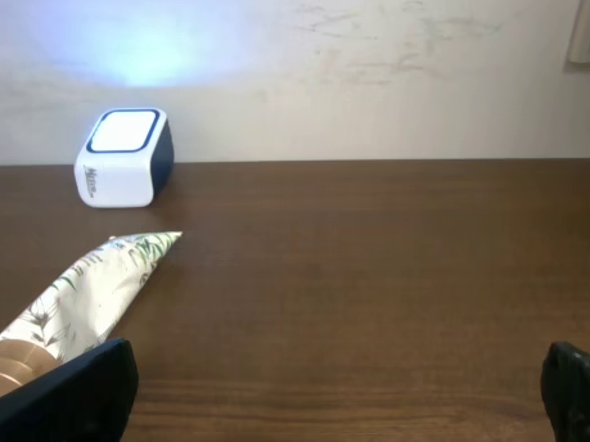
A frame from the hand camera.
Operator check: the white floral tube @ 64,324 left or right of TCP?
Left, I think.
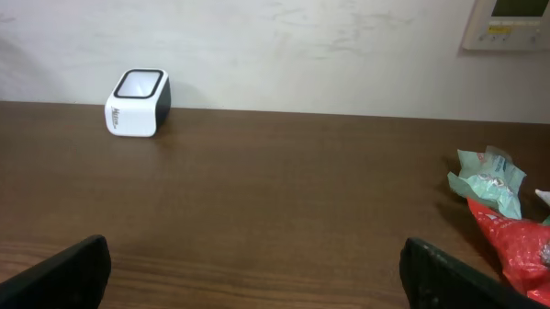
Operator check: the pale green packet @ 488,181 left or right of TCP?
Right, I think.
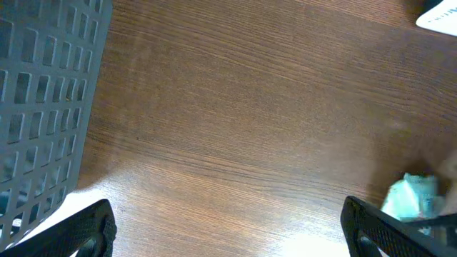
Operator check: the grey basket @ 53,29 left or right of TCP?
Left, I think.
